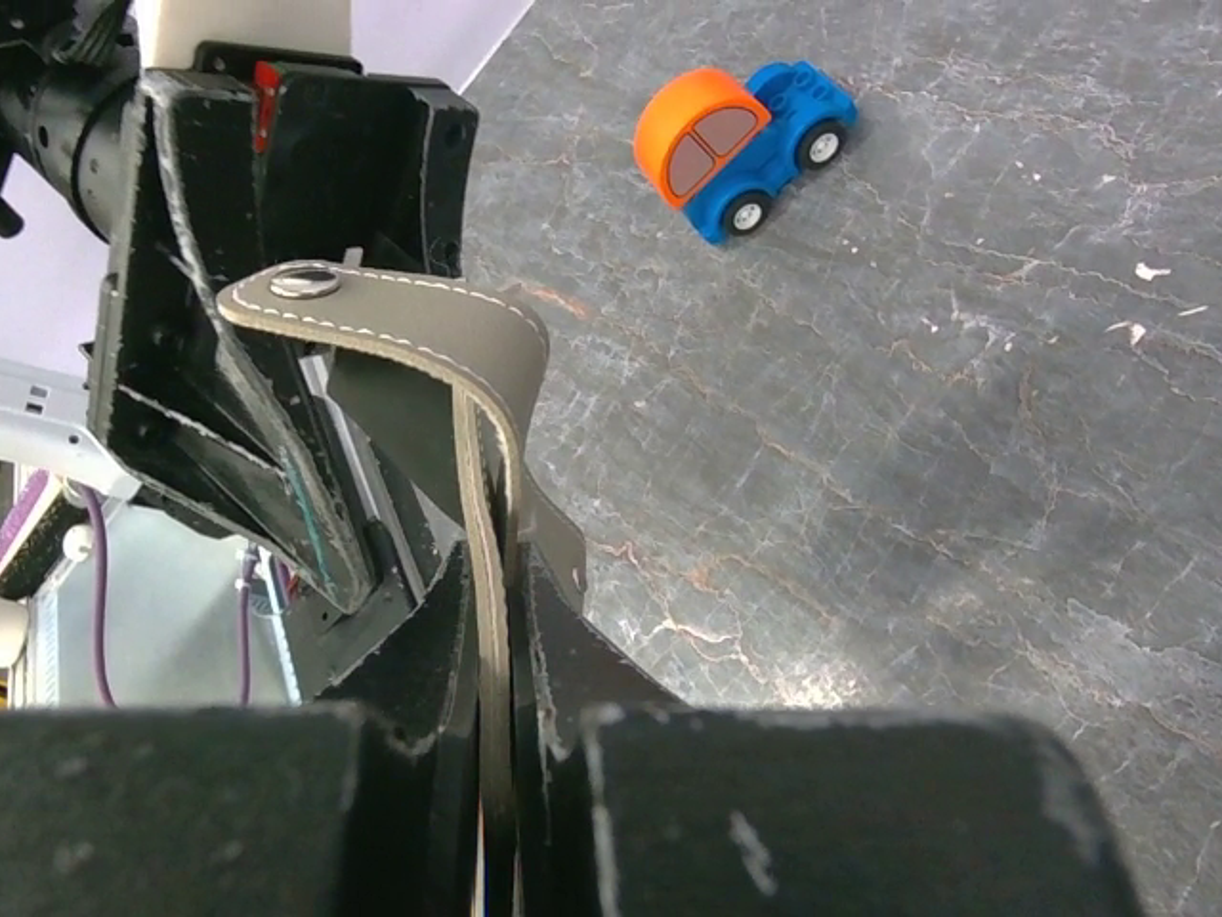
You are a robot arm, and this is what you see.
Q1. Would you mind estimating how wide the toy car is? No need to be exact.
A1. 0.10 m

